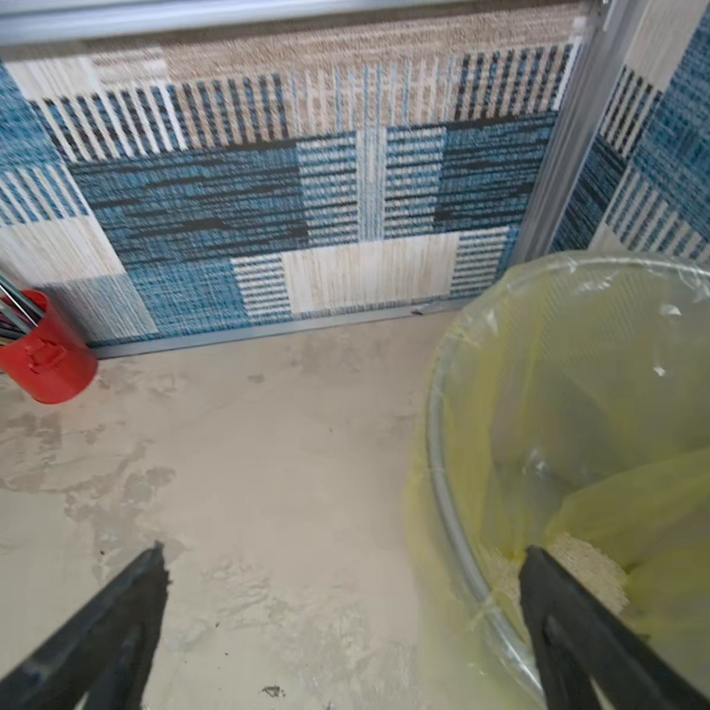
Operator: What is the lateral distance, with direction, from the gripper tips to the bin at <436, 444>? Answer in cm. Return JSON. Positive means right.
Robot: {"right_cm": 4.3}
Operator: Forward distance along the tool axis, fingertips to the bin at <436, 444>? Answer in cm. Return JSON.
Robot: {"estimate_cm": 9.1}
